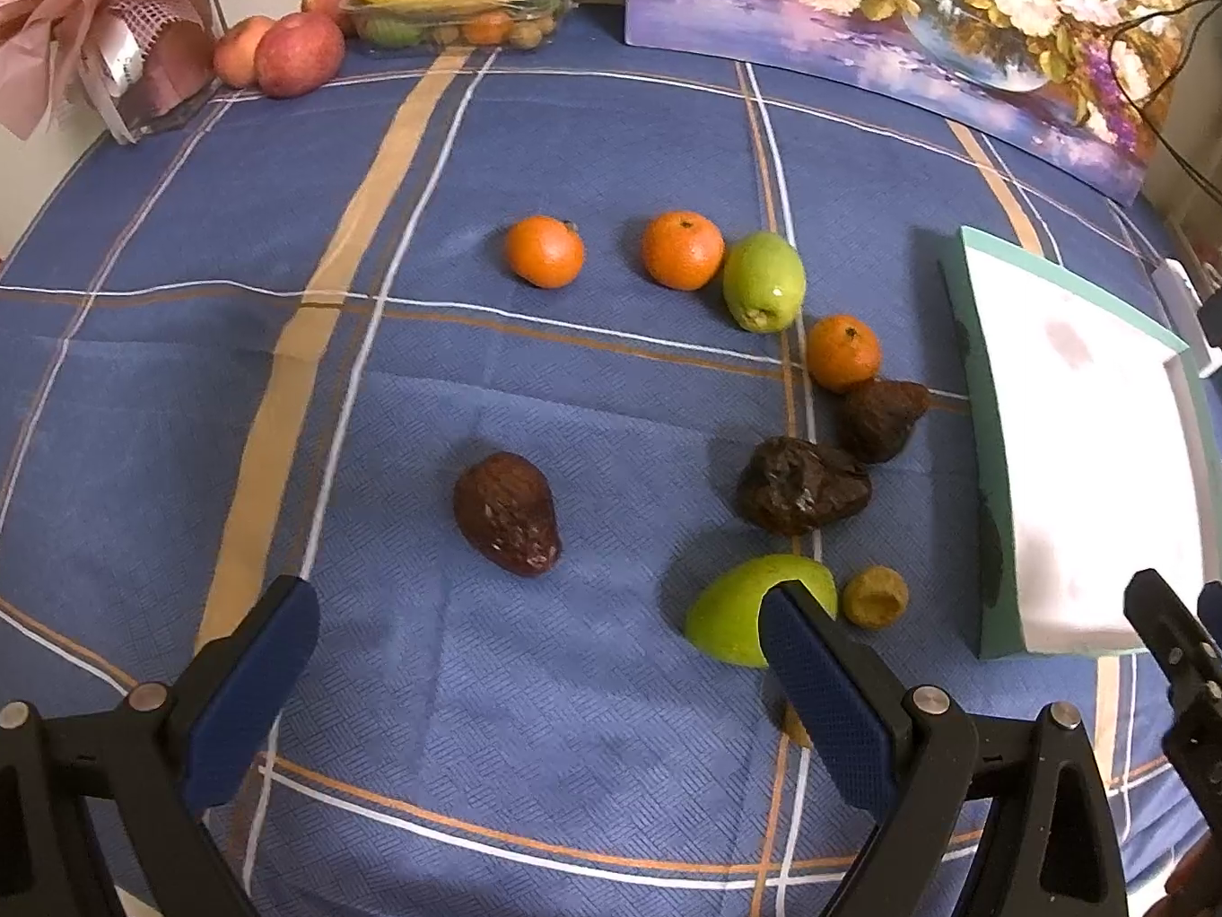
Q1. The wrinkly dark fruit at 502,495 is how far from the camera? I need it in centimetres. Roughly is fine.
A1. about 18 centimetres

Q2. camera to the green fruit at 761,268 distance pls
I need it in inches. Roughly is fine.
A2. about 8 inches

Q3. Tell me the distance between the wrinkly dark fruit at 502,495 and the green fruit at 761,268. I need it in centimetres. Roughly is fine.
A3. about 14 centimetres

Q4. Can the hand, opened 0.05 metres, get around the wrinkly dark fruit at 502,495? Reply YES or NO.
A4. YES

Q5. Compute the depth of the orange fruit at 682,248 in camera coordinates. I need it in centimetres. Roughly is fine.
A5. about 23 centimetres

